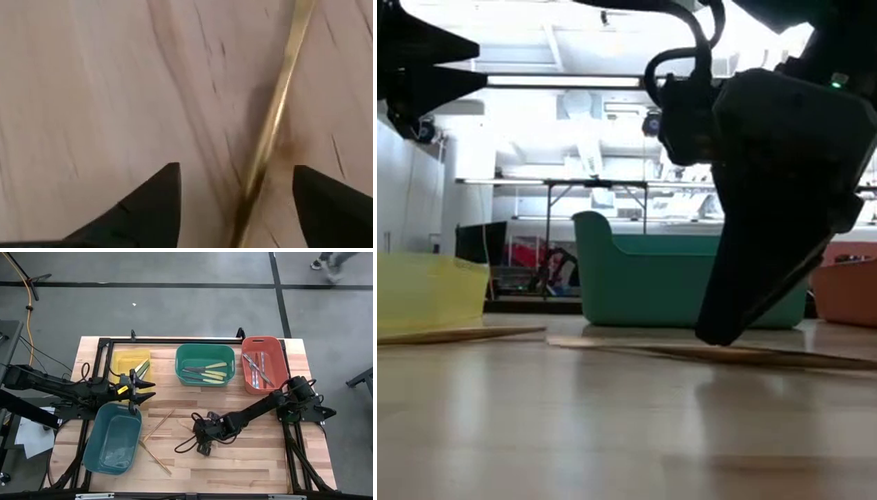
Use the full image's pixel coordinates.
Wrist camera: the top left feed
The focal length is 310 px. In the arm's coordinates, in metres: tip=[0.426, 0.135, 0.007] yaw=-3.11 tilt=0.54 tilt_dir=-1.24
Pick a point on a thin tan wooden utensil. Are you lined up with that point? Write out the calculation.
Thin tan wooden utensil: at (282, 93)
Going straight down, the gripper lands at: (248, 174)
Gap right in the picture ≈ 0.013 m
Gap up in the picture ≈ 0.031 m
Picture right, in the arm's axes = (cos(yaw), sin(yaw)) = (cos(-3.11), sin(-3.11)) = (-1.000, -0.032)
Picture up, in the arm's axes = (-sin(yaw), cos(yaw)) = (0.032, -1.000)
Move = gap right * picture right + gap up * picture up = 0.013 * (-1.000, -0.032) + 0.031 * (0.032, -1.000) = (-0.012, -0.031) m
New position = tip + move = (0.426, 0.135) + (-0.012, -0.031) = (0.414, 0.104) m
Length of the move = sqrt((-0.012)^2 + (-0.031)^2) = 0.033 m
Lined up (within 0.02 m)? 0.033 >= 0.02, so no
